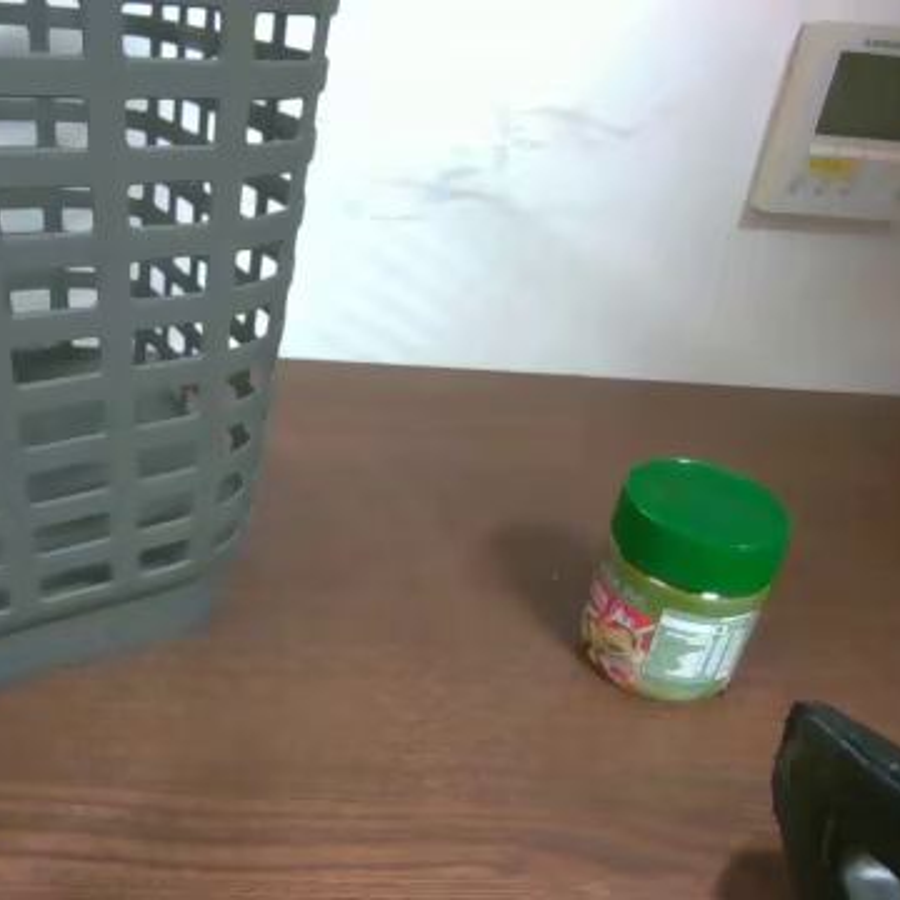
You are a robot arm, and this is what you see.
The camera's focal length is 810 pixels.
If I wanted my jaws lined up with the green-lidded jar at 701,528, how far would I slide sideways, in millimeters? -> right: 128 millimeters
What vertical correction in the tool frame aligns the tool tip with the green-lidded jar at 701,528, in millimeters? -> down: 85 millimeters
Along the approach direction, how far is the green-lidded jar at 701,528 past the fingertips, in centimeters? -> around 19.7 centimeters
